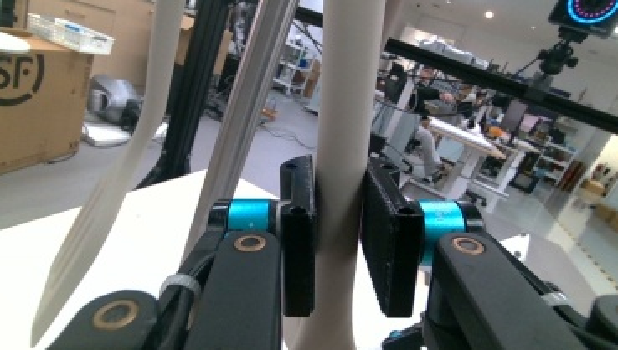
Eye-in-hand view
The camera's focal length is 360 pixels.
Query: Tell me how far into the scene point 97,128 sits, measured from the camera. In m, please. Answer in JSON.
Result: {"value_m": 2.034}
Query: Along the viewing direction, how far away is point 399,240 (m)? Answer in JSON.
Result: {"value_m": 0.074}
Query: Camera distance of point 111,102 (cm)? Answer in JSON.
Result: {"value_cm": 210.7}
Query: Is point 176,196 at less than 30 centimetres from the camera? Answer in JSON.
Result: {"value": false}
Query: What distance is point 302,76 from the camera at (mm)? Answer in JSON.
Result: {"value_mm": 4716}
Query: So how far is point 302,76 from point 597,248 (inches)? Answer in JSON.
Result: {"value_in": 152.4}
